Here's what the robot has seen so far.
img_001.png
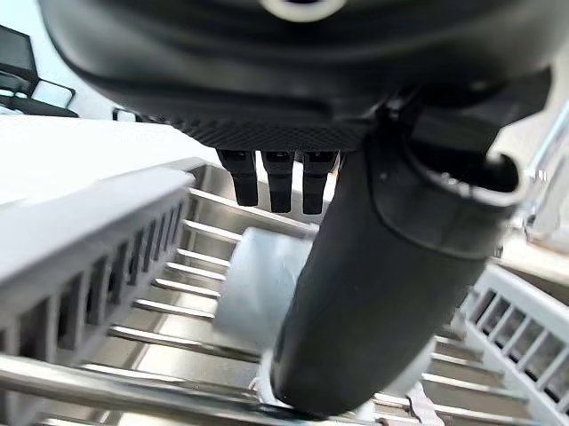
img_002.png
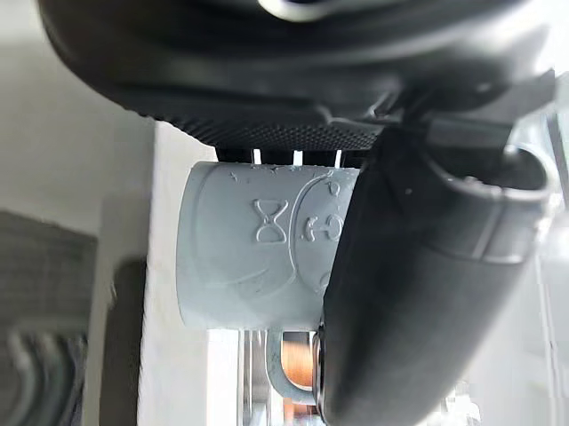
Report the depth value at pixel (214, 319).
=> 9.0 centimetres
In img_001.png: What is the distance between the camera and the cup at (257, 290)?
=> 14.3 centimetres
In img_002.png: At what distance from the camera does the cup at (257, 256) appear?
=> 8.5 centimetres
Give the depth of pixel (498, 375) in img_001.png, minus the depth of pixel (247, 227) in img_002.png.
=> 13.2 centimetres
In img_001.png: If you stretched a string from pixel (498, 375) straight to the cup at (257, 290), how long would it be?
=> 22.1 centimetres
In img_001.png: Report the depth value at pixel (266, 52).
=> 4.1 centimetres
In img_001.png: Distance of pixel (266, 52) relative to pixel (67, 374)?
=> 9.2 centimetres
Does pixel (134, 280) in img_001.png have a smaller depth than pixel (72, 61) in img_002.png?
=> no
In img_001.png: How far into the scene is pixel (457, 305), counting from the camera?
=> 6.2 centimetres
